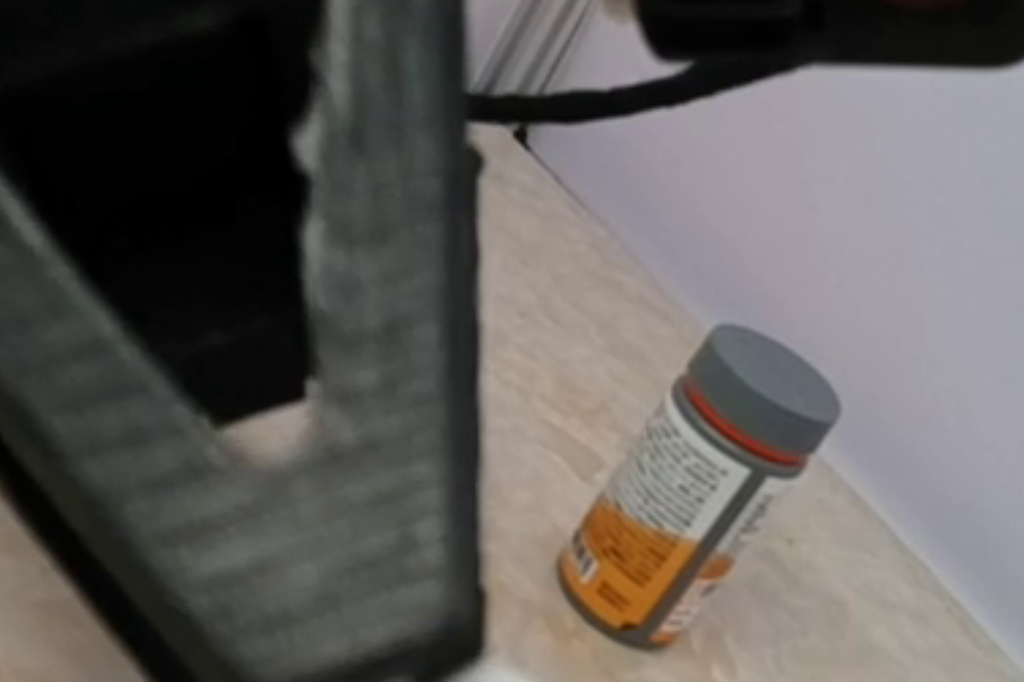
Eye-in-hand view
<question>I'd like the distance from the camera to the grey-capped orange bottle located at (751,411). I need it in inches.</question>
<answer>16.9 inches</answer>
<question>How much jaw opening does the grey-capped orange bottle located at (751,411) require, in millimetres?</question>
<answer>52 millimetres</answer>
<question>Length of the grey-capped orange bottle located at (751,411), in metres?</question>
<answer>0.115 metres</answer>
